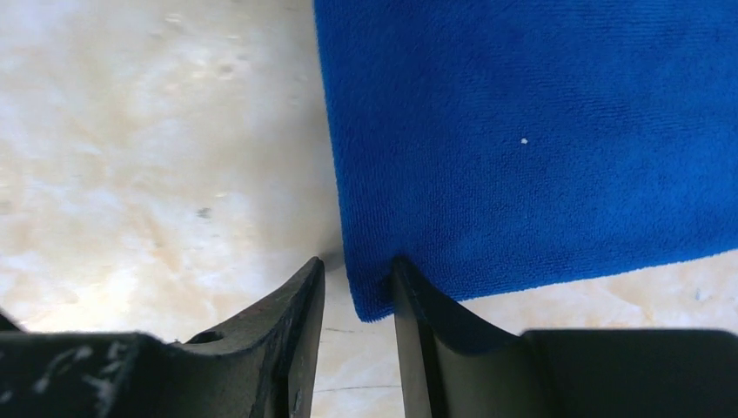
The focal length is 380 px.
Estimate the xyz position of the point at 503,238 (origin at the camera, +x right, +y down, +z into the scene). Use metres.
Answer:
(0.053, 0.011, 0.149)

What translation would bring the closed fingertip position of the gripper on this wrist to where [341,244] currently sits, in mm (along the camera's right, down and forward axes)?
(-7, -8, 0)

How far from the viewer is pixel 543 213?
0.148 meters

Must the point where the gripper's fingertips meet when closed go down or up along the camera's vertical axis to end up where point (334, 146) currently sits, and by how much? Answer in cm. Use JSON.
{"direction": "up", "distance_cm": 4.3}

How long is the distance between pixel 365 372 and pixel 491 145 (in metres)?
0.118

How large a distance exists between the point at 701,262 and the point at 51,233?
0.920 ft

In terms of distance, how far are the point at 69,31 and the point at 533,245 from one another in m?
0.172

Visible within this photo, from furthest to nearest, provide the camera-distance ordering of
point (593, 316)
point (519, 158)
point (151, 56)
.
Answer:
point (593, 316), point (519, 158), point (151, 56)

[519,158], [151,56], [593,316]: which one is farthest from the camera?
[593,316]

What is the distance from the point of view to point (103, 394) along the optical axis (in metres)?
0.030

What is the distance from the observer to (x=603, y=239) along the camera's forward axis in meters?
0.156

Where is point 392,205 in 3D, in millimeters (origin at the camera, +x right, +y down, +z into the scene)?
(8, -2, 138)

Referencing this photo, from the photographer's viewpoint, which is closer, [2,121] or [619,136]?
[2,121]

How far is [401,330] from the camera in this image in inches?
4.26

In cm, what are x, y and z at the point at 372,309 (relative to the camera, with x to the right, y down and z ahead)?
(0.1, 3.9, 15.1)

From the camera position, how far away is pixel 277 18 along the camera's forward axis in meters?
0.114

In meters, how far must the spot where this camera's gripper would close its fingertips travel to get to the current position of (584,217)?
0.093

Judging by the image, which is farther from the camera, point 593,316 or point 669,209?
point 593,316

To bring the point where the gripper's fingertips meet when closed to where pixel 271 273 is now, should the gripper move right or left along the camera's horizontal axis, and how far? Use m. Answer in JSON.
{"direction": "left", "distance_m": 0.035}

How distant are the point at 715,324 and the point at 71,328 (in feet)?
1.027

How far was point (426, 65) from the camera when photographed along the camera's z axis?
124 mm

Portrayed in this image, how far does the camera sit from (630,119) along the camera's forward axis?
140mm

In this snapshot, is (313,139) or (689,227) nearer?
(313,139)

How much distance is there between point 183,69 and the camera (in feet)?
0.379

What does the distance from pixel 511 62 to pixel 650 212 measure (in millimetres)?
89

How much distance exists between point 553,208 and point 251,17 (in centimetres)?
12.7

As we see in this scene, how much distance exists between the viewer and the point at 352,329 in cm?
16.7
